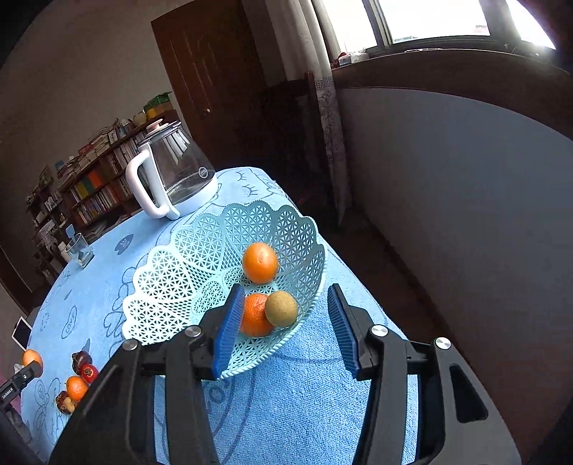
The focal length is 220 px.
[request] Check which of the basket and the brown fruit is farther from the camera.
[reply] Of the basket and the brown fruit, the more remote from the camera is the basket.
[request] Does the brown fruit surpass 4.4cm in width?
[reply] No.
